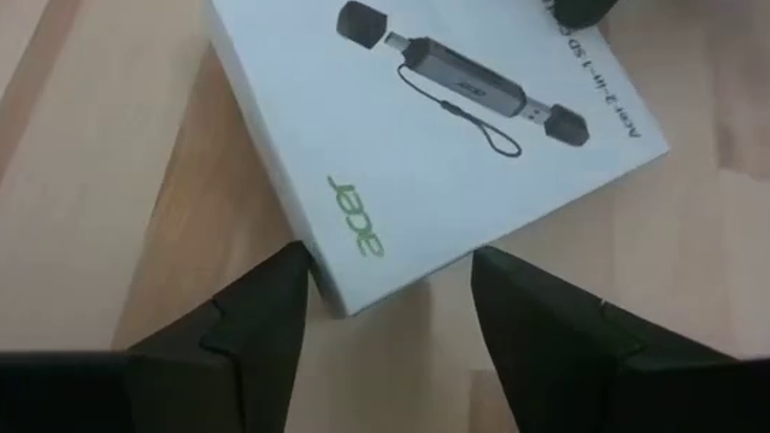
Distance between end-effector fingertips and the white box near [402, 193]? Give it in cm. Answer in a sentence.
From the end effector fingertips to the white box near [402, 193] it is 1.5cm.
